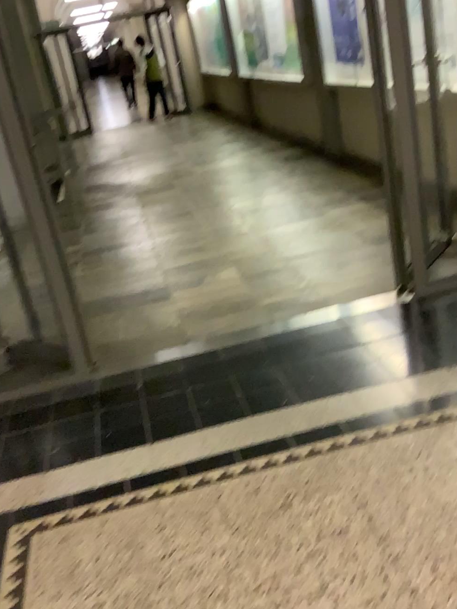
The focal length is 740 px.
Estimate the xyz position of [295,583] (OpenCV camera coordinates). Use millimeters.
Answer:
(180, 752, 2000)

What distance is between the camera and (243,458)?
263 cm

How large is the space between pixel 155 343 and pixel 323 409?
53.3 inches

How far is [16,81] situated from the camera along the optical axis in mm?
3216

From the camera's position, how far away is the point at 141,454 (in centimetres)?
277

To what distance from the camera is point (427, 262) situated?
161 inches

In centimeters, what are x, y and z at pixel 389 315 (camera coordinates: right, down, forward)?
(78, 5, 361)

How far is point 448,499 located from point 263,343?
1460 mm

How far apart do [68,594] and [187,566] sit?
347 mm

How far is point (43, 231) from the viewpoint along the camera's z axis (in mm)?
3385

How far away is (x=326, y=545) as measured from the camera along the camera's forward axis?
2115 millimetres

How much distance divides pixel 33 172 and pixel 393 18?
175 cm

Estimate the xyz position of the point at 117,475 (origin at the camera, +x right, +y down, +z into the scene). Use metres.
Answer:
(-0.40, 0.62, 2.66)

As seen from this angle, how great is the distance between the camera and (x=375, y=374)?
3.09 metres

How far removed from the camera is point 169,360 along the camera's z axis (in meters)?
3.49

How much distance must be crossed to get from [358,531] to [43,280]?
6.61 ft

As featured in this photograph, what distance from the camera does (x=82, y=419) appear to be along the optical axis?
10.3 feet
